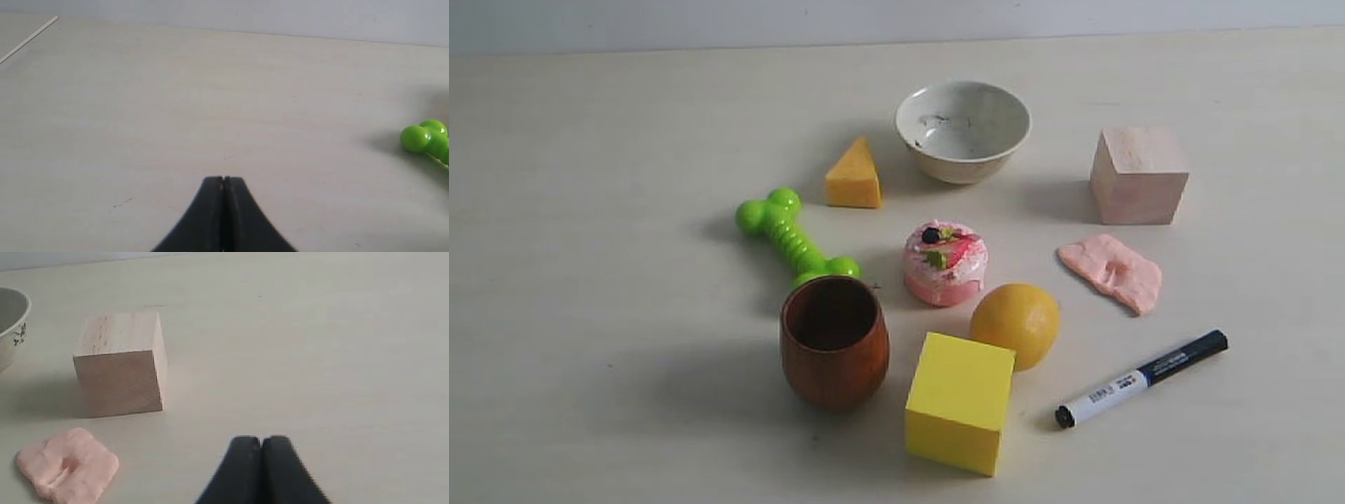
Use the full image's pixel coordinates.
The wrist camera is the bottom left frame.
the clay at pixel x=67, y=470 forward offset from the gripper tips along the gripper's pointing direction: 20.1 centimeters.
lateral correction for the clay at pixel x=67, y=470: Left.
